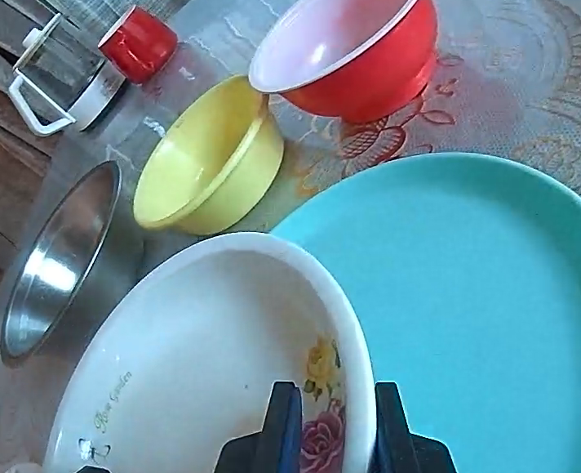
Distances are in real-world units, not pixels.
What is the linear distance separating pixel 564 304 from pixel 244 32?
1.519ft

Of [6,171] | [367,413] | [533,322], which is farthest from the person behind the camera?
[6,171]

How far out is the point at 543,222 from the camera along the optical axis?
0.165 meters

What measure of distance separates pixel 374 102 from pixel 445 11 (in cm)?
10.1

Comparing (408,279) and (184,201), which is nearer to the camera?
(408,279)

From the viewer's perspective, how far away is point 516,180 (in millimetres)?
178

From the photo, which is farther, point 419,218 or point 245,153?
point 245,153

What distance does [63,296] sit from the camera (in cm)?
41.0

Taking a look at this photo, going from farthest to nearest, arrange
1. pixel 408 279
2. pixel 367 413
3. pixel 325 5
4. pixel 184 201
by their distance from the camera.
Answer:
pixel 184 201
pixel 325 5
pixel 408 279
pixel 367 413

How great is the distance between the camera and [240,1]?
23.59 inches

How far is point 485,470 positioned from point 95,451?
150 millimetres

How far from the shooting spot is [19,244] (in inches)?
28.75

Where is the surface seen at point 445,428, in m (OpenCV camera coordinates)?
(0.052, 0.065, 0.156)

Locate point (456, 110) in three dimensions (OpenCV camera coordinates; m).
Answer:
(0.083, -0.064, 0.238)

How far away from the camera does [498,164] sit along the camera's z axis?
0.186m

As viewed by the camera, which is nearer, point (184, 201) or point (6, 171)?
point (184, 201)

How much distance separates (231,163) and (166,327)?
0.104m

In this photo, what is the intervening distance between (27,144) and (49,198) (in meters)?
0.772

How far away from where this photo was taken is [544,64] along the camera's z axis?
21.4 cm

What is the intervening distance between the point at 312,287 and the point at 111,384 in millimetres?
111

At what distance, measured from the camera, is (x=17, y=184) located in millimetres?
1610

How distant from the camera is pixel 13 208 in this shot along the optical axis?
1696 mm

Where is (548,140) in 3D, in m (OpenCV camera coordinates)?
(0.109, -0.042, 0.191)
